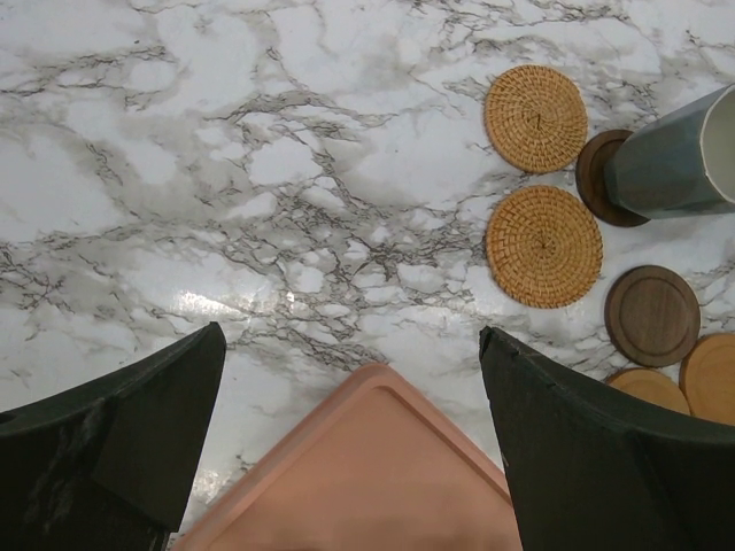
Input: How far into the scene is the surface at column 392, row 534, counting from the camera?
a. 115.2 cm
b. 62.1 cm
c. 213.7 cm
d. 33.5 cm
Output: d
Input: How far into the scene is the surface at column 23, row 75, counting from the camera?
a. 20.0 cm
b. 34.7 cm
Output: b
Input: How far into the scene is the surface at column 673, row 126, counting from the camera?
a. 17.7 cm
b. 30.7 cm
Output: b
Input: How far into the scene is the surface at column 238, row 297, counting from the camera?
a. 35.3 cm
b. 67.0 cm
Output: a
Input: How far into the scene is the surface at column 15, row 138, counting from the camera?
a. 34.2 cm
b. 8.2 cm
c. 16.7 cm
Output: a
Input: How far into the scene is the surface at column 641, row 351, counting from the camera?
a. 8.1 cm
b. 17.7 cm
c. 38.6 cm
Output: c
